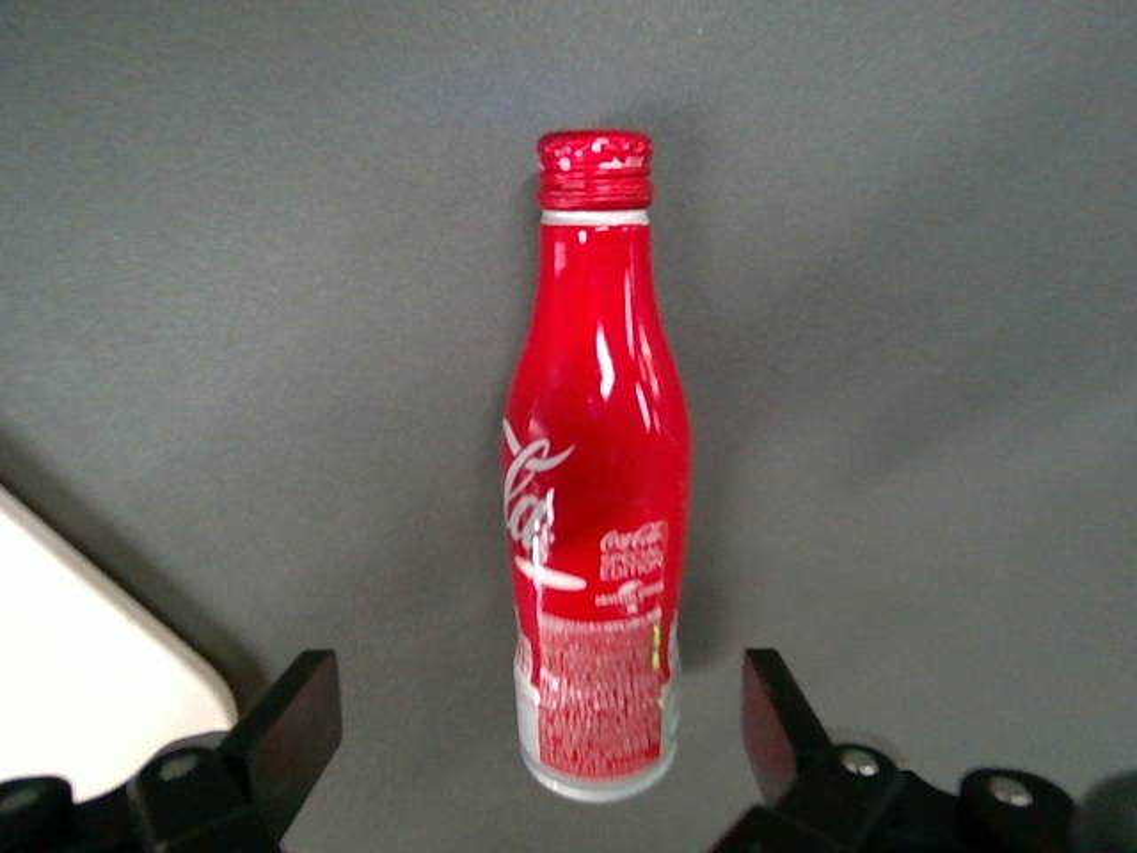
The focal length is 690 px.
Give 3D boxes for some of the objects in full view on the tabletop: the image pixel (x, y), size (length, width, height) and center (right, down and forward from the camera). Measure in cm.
- red coca-cola bottle: [597, 455]; [17.1, 4.6, 5.3]; [0.7, 1.3, 18.8] cm

